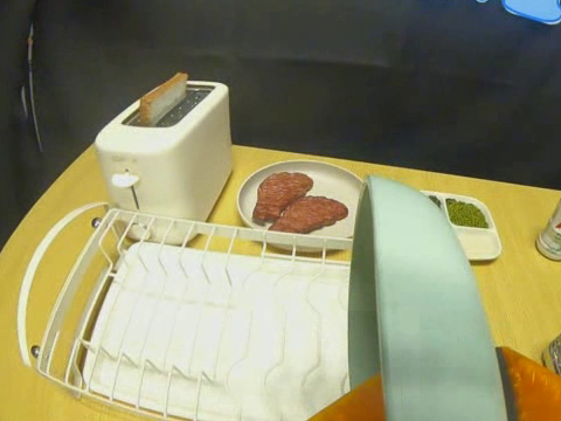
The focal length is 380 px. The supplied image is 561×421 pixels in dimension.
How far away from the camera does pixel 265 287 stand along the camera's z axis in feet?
1.45

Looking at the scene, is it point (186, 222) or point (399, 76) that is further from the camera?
point (399, 76)

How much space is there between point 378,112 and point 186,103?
1.343ft

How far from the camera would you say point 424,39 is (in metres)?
0.63

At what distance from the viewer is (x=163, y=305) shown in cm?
42.0

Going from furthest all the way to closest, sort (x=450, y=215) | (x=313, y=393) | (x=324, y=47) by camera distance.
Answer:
(x=324, y=47)
(x=450, y=215)
(x=313, y=393)

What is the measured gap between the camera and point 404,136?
2.499ft

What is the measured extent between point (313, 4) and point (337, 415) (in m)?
0.73

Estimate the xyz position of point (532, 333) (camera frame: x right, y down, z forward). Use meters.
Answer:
(0.285, 0.179, 0.365)

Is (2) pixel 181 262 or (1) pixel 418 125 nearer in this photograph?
(2) pixel 181 262

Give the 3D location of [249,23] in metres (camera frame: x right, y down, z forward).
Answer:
(-0.100, -0.392, 0.663)

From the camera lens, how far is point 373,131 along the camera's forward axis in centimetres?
76.4

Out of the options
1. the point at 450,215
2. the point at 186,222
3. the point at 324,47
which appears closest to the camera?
the point at 186,222

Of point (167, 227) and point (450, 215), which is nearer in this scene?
point (167, 227)

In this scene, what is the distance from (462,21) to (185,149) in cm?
57.3

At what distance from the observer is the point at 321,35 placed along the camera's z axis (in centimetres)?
66.1

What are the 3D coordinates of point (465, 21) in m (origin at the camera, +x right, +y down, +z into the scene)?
(0.315, -0.429, 0.597)

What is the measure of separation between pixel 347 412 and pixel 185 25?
781mm

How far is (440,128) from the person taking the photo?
0.74 meters

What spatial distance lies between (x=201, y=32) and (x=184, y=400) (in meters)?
0.68

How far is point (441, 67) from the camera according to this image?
2.173 ft

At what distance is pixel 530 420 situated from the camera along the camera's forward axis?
0.220 feet

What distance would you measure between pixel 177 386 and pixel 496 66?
32.11 inches
